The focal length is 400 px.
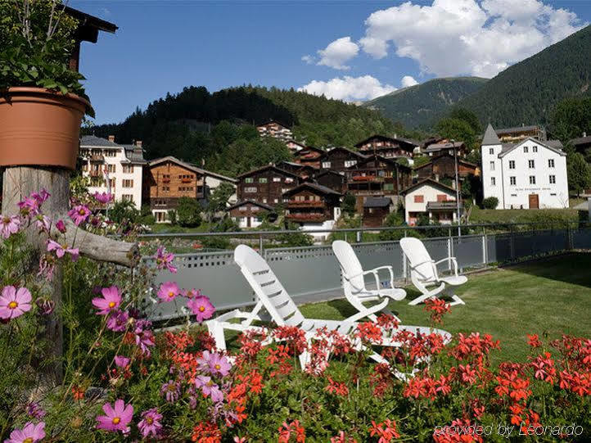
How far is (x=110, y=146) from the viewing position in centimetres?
5041

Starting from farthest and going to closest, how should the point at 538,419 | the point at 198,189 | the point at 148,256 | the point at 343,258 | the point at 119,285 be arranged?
the point at 198,189 → the point at 343,258 → the point at 148,256 → the point at 119,285 → the point at 538,419

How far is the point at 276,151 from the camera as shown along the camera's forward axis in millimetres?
74562

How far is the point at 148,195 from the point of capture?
56938mm

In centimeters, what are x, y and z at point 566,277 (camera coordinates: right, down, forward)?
(583, 120, 862)

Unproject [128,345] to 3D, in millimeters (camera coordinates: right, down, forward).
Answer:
(-816, 607, 1951)

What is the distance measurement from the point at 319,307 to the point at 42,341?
4.93 meters

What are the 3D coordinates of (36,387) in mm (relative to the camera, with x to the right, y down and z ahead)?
(-959, 615, 1480)

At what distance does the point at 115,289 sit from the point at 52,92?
44.9 inches

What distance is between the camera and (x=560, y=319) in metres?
5.02

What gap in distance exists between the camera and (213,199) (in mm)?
56062

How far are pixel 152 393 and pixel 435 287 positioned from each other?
6.99 metres

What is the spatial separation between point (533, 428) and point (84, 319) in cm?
208

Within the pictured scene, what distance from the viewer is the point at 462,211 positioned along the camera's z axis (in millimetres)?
45688

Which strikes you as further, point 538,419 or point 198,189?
point 198,189

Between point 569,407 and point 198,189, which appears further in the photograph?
point 198,189

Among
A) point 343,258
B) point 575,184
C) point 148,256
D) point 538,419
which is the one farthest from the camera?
point 575,184

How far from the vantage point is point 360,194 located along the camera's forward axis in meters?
55.2

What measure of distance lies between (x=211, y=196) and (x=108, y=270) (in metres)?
56.3

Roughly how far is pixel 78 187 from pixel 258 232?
149 inches

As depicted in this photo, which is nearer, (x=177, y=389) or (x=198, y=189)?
(x=177, y=389)

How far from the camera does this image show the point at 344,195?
5572 centimetres

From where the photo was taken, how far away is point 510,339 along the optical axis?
4.16 metres
